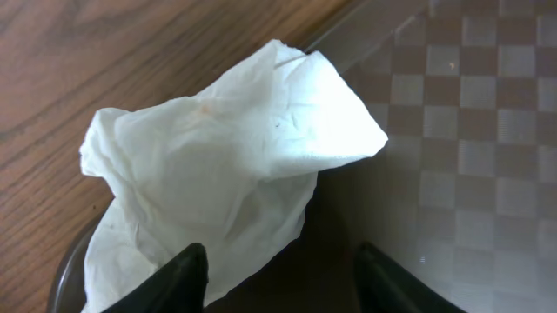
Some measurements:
find the forward offset of the brown plastic serving tray at pixel (471, 130) from the fingertips along the gripper's pointing direction
[A] 60 millimetres
[B] 28 millimetres
[C] 13 millimetres
[D] 6 millimetres
-> B
Lateral offset direction of the brown plastic serving tray at pixel (471, 130) relative to the TCP: left or right?
[A] left
[B] right
-> B
Tell me the horizontal and vertical moves to align the end effector with the crumpled white tissue at pixel (235, 165).
[A] 14 millimetres to the left; 28 millimetres down
[B] 14 millimetres to the left; 28 millimetres up
-> B
Tell me whether the brown plastic serving tray at pixel (471, 130) is above or below the gripper axis in the wrist view, and how far.
[A] 35 millimetres up
[B] 35 millimetres down
-> A
